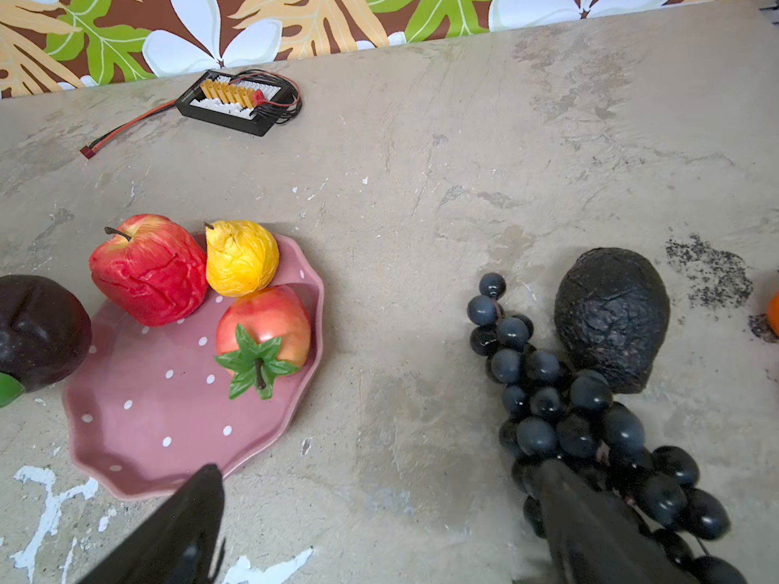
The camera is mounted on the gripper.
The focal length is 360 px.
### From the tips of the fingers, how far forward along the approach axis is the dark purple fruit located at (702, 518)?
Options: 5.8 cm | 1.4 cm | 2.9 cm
2.9 cm

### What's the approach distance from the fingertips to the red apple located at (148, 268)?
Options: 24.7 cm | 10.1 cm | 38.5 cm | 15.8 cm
15.8 cm

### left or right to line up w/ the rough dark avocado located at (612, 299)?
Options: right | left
right

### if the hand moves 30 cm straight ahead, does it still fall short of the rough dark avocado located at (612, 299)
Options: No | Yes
No

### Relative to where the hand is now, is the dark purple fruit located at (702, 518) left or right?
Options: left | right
right

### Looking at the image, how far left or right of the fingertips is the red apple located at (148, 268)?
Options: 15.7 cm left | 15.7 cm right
15.7 cm left

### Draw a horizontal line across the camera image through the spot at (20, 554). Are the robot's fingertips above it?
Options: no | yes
yes

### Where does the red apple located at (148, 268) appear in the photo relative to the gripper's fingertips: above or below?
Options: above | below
above

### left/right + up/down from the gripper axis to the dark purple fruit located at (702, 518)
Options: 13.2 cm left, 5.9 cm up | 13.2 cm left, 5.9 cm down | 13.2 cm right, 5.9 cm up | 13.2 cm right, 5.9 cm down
13.2 cm right, 5.9 cm down

